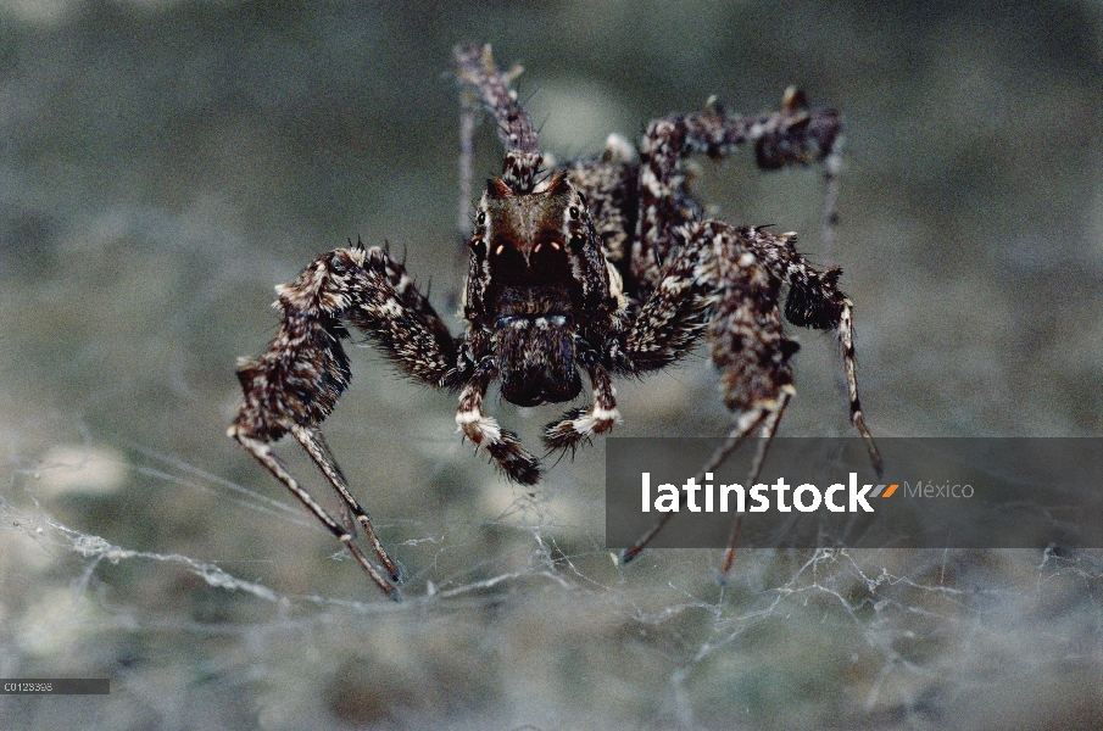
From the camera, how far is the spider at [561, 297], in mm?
30 mm.
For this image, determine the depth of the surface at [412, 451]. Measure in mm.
38 mm.
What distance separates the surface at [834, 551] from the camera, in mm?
34 mm.
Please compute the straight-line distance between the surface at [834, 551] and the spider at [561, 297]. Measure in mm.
11 mm.
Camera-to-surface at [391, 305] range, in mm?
31 mm.
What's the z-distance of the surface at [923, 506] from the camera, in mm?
35 mm.
